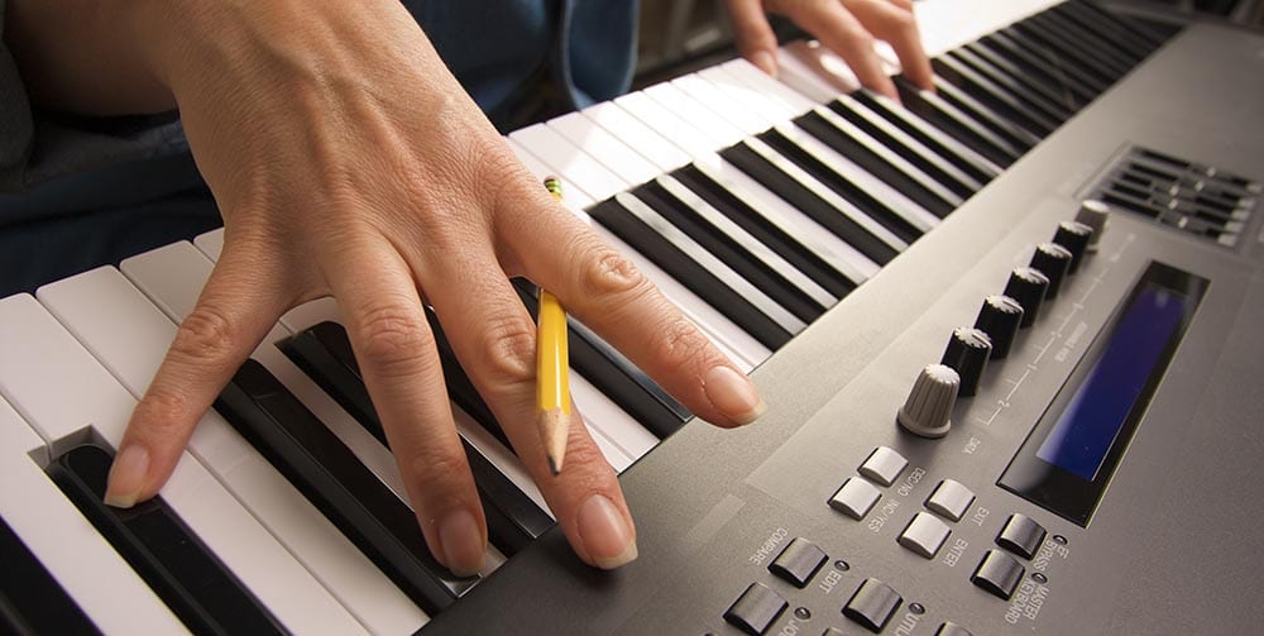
I'm about to grab the yellow pencil. How wide is it?

Close to 0.8 cm.

Can you tell how far the blue display screen is from the camera?

That's 47.4 cm.

I want to know how far the yellow pencil is from the camera.

About 37.4 cm from the camera.

